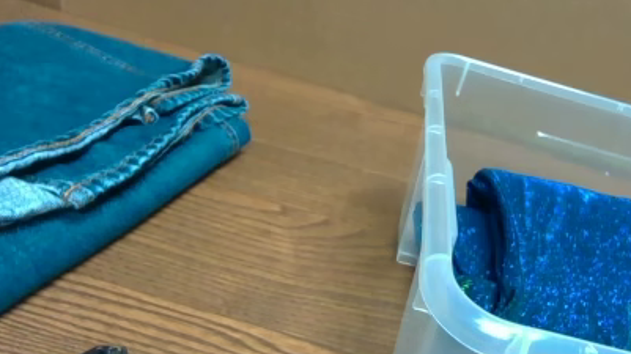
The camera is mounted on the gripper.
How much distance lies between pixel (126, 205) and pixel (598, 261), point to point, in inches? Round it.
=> Roughly 12 in
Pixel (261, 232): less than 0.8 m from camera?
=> Yes
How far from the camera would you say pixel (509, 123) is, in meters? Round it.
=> Roughly 0.38 m
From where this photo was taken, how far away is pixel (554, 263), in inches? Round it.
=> Roughly 12 in
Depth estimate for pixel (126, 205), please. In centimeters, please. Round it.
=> Roughly 34 cm
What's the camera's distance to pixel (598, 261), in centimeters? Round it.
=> Roughly 30 cm
